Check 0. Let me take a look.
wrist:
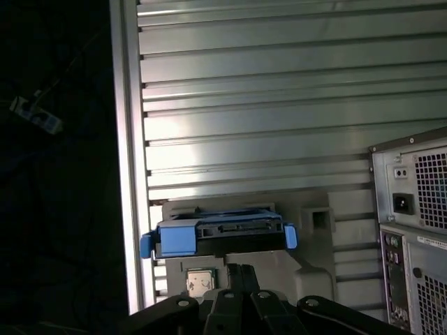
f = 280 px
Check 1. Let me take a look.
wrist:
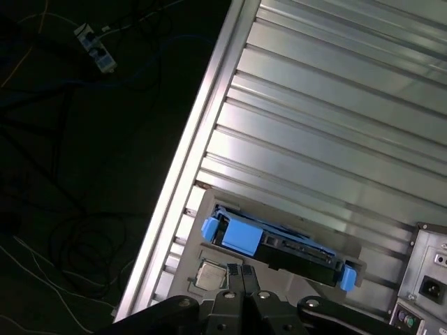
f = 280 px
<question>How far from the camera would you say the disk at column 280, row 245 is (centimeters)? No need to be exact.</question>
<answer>21 centimetres</answer>
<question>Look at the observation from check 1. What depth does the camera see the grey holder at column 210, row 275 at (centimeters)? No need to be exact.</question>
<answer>34 centimetres</answer>
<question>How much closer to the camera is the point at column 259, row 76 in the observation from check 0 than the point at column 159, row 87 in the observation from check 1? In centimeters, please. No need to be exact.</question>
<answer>84 centimetres</answer>
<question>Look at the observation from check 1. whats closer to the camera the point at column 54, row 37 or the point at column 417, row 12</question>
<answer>The point at column 417, row 12</answer>
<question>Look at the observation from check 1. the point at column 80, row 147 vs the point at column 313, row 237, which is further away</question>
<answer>The point at column 80, row 147</answer>
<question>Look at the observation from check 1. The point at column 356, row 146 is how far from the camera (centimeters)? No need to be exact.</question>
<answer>37 centimetres</answer>
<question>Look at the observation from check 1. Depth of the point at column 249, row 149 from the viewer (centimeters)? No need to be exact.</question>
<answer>37 centimetres</answer>
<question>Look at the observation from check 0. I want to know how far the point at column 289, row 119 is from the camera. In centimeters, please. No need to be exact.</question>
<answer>37 centimetres</answer>
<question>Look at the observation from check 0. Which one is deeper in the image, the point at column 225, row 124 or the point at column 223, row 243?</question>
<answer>The point at column 225, row 124</answer>
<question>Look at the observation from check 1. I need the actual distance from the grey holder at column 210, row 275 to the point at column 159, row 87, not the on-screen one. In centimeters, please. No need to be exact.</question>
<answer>103 centimetres</answer>
